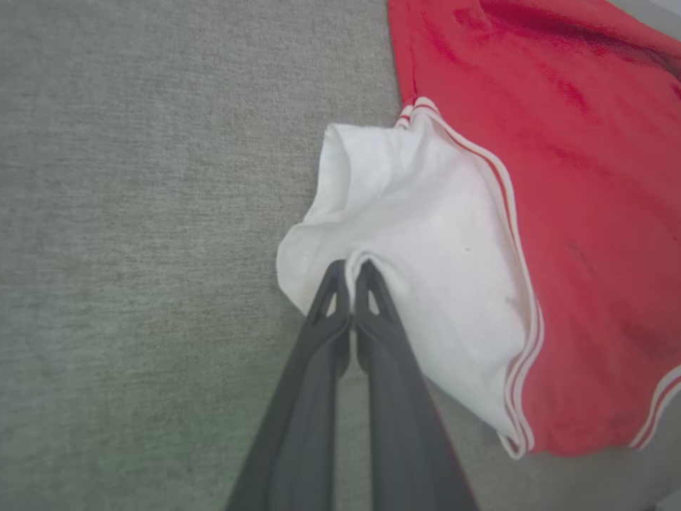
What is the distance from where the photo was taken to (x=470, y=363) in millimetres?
133

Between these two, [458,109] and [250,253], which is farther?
[458,109]

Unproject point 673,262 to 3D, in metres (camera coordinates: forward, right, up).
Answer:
(0.200, 0.214, -0.005)

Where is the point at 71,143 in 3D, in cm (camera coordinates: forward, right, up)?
(12.6, -9.5, 4.0)

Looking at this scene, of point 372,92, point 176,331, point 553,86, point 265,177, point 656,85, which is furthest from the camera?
point 656,85

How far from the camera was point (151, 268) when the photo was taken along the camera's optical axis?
0.122 metres

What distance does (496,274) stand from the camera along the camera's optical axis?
14.6cm

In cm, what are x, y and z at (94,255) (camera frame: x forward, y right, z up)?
(11.9, -8.1, 0.0)

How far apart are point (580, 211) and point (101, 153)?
237 millimetres

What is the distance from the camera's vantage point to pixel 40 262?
114mm

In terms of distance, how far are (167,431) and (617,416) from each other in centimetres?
19.7

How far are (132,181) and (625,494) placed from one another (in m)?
0.265

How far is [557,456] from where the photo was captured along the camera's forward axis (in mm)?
150

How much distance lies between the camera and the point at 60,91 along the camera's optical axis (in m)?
0.130

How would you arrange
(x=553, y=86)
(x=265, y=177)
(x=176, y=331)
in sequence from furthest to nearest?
(x=553, y=86) → (x=265, y=177) → (x=176, y=331)

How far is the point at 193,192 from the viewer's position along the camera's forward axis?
13.2cm

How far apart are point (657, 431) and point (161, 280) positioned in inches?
10.04

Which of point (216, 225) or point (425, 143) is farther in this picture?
point (425, 143)

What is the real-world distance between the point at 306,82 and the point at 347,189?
60 mm

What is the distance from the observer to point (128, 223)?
124mm

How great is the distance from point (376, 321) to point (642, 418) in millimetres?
183

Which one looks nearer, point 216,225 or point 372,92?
point 216,225

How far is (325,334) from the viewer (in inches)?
2.95
